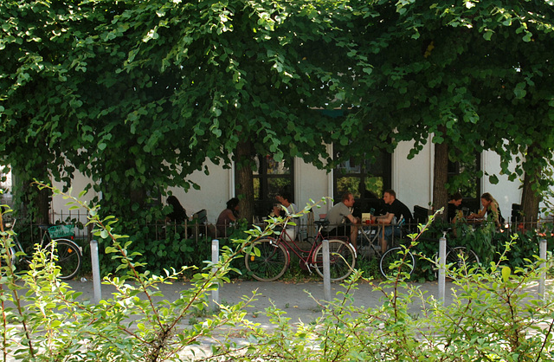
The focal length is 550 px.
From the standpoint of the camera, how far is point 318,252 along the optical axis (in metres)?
9.51

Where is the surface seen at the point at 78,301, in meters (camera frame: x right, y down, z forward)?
(-1.26, 0.77, 3.52)

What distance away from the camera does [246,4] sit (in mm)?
7809

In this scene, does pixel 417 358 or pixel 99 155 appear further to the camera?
pixel 99 155

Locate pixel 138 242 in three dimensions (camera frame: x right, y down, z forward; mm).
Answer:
(-2413, 1067, 9688)

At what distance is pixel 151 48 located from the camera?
837 centimetres

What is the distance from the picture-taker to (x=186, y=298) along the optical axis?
10.7 feet

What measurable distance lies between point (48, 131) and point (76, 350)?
654 centimetres

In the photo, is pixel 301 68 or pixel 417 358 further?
pixel 301 68

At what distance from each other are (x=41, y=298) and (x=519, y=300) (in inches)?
113

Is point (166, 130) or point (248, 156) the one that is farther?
point (248, 156)

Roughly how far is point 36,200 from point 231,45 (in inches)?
200

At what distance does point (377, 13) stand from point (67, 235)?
662 centimetres

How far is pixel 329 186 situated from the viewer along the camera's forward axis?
13.9m

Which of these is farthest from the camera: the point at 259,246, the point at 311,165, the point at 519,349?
the point at 311,165

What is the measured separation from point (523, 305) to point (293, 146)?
542 centimetres

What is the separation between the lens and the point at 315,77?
909cm

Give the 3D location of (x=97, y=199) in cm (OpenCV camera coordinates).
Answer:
(-321, 33, 991)

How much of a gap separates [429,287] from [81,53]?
6737 mm

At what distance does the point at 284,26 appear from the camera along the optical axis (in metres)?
8.20

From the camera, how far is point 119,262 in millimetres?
9445

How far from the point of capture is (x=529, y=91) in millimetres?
8844

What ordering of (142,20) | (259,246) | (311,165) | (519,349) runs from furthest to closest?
(311,165), (259,246), (142,20), (519,349)
